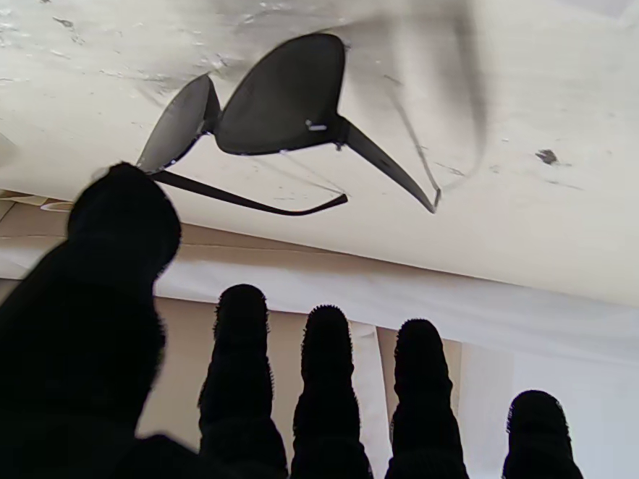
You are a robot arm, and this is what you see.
What's the as-the-crow-flies distance from the surface at 297,54 to the surface at 587,177, in inches? 6.2
Let me know the depth of the surface at 520,323. (Unit: inches) 16.0
Depth estimate for the surface at 558,265, please. (Unit: inches) 13.1
Estimate how far the surface at 593,349 lies from the surface at 558,265 in the physical scene. (Unit: inches) 4.8
what is distance of the surface at 587,177 to the camera
(Unit: inches) 7.7
Out of the surface at 625,325 and the surface at 297,54, which is closer in? surface at 297,54
